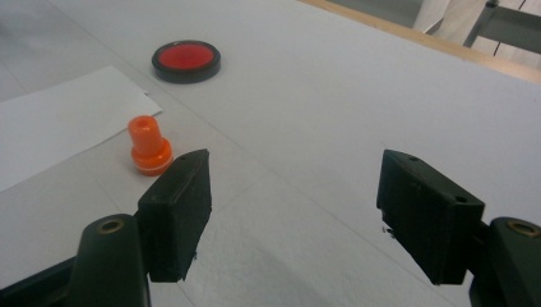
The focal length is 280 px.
[request] So how much further back is point (189, 24) than point (171, 92), then? (Unit: m)
[reply] 0.108 metres.
[request] Which object, point (491, 236) or the stamp at (149, 146), has more distance to the camera?
[reply] The stamp at (149, 146).
[request] what is distance of point (454, 288) to the camera
(Unit: m)
[reply] 0.150 metres.
[request] Judging by depth only, is point (123, 45) nearer to the viewer than point (259, 253)? (Y/N)
[reply] N.
[request] I want to know how far the stamp at (149, 146) is from point (259, 253). (Unit: m)
[reply] 0.096 metres.
[request] What is the distance between the camera and point (214, 232)? (Unit: m)
[reply] 0.166 metres.
